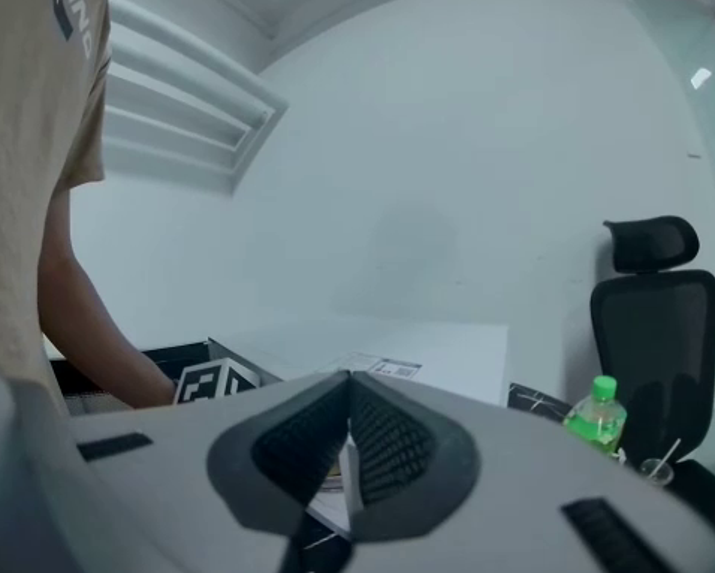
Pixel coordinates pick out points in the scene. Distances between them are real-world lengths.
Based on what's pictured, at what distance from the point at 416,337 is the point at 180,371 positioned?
1.309ft

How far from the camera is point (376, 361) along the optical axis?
259 millimetres

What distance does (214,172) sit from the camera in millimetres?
1170

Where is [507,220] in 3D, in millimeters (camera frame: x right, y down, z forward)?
(489, -202, 631)

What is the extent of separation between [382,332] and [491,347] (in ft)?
0.554

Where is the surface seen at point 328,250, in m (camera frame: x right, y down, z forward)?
(-0.127, -0.155, 0.961)

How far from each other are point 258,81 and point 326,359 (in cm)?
132.6

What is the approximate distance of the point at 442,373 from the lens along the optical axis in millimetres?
214

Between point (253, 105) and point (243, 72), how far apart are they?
1.011 ft

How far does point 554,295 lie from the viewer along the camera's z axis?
58.6cm

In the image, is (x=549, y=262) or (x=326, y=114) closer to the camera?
(x=549, y=262)

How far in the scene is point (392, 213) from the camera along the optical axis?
0.813m

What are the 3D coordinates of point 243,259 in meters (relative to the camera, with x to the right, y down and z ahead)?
(-0.684, -0.151, 1.251)

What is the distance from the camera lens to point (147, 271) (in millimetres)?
893

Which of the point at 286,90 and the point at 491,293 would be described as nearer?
the point at 491,293

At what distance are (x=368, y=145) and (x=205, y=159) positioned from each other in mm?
1055

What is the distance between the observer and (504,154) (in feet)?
1.972

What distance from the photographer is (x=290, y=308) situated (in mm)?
1095

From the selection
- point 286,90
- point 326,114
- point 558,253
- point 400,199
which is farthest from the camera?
point 286,90

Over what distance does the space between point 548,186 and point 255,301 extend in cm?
143.5

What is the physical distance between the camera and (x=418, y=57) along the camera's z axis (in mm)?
666

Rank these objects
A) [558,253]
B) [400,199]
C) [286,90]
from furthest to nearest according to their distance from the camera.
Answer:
[286,90], [400,199], [558,253]

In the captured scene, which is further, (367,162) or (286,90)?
(286,90)
